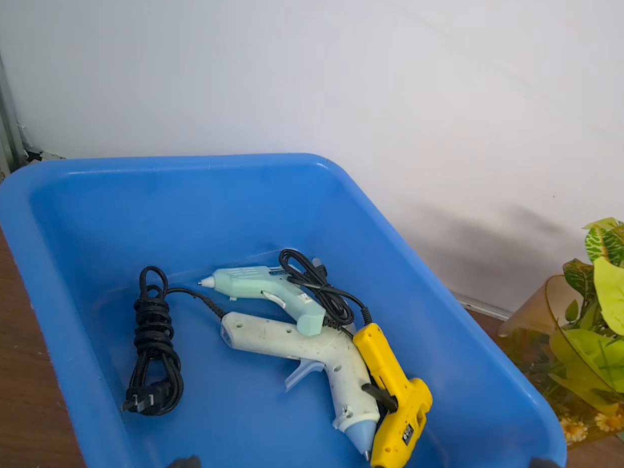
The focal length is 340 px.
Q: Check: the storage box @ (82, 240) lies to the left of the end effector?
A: Yes.
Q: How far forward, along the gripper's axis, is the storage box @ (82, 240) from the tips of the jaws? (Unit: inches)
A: 8.0
